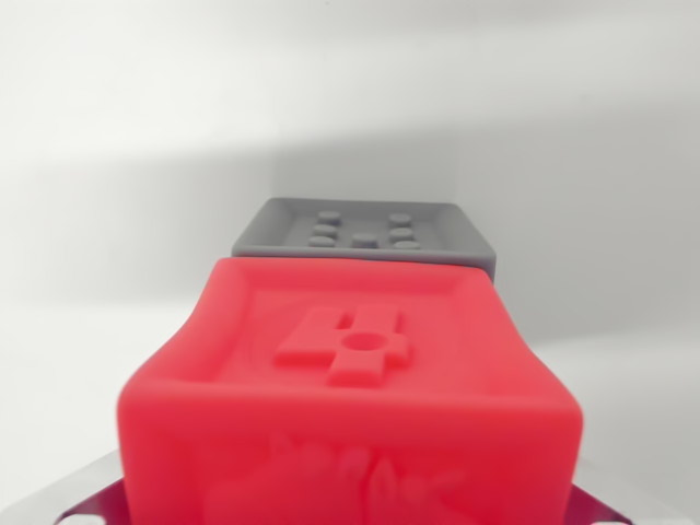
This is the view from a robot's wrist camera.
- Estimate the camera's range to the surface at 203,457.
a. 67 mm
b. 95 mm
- a.
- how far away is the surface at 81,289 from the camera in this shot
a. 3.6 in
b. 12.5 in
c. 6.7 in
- c.
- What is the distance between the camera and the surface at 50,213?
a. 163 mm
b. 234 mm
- a.
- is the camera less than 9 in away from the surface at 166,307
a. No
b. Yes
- b.
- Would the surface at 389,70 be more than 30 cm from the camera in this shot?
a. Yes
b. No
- b.
